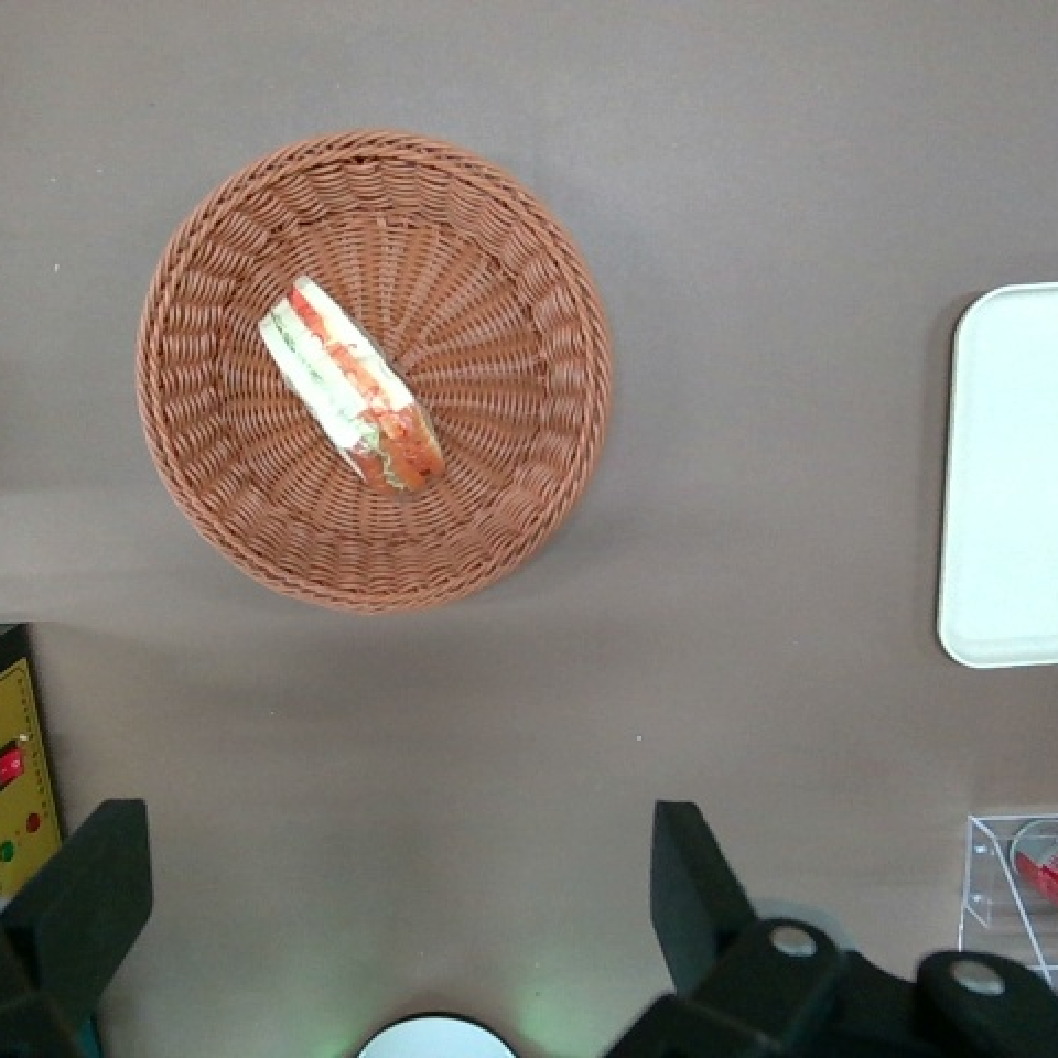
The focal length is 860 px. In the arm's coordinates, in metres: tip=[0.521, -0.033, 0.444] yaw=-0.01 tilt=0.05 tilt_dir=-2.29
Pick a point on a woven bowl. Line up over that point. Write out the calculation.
Woven bowl: pixel (488, 472)
Where the gripper would land: (469, 490)
Error right in the picture ≈ 0.013 m
Error up in the picture ≈ 0.011 m
Picture right, in the arm's axes = (cos(yaw), sin(yaw)) = (cos(-0.01), sin(-0.01)) = (1.000, -0.010)
Picture up, in the arm's axes = (-sin(yaw), cos(yaw)) = (0.010, 1.000)
Move = error right × picture right + error up × picture up = 0.013 × (1.000, -0.010) + 0.011 × (0.010, 1.000) = (0.013, 0.011) m
Goal = tip + move = (0.521, -0.033) + (0.013, 0.011) = (0.534, -0.022) m
Length of the move = √(0.013² + 0.011²) = 0.017 m
Lined up before moving (within 0.02 m)? 0.017 < 0.02, so yes
